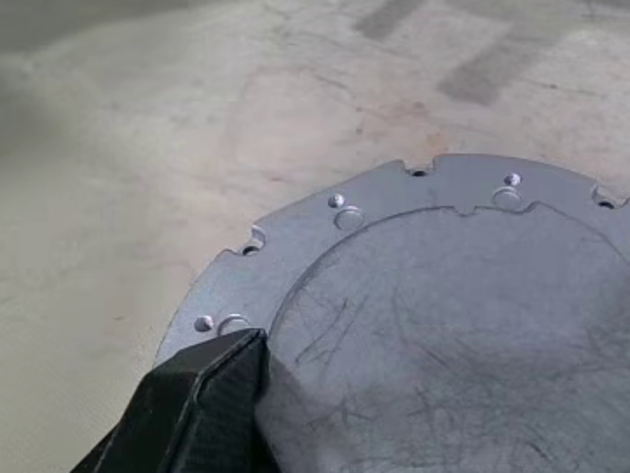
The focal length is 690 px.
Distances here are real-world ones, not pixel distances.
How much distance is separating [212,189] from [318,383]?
3.50 inches

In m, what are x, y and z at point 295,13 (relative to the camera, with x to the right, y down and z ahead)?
(-0.005, -0.067, 0.215)

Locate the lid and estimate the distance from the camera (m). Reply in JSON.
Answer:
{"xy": [473, 384], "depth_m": 0.093}

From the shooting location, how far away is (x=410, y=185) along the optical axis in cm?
12.0

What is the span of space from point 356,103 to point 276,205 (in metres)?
0.038

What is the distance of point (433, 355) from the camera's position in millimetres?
97

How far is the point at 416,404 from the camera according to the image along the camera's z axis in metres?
0.092

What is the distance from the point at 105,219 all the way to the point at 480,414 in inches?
4.55

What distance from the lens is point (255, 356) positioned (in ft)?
0.319

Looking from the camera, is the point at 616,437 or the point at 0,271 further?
the point at 0,271

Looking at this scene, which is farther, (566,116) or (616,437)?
(566,116)

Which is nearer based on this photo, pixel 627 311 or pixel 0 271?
pixel 627 311

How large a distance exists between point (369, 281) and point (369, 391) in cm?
1.9

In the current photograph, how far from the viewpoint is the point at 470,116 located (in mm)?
176

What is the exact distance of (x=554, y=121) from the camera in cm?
16.9

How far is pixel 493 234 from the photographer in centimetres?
10.9

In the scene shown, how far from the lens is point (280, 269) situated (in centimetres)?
11.3

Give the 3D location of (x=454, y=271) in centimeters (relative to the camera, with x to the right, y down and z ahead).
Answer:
(2.2, 0.5, 10.5)
